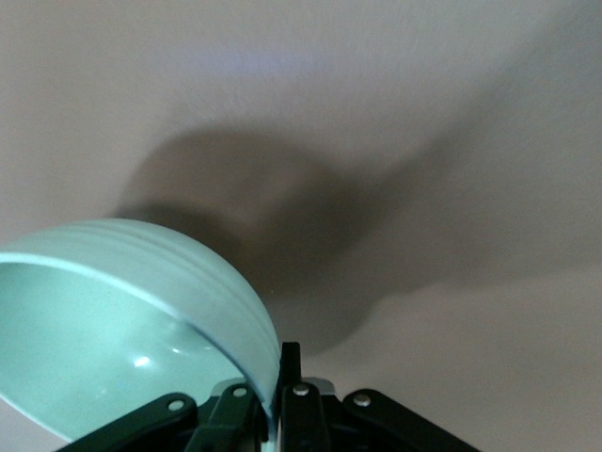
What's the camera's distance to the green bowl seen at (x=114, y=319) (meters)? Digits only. 0.173
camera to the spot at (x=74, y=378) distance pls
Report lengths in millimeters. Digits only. 161
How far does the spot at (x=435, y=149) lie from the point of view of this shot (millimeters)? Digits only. 139
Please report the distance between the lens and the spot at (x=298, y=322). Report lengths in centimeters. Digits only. 20.0
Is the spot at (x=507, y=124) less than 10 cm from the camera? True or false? false
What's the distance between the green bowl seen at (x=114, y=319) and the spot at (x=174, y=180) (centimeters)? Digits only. 7.3
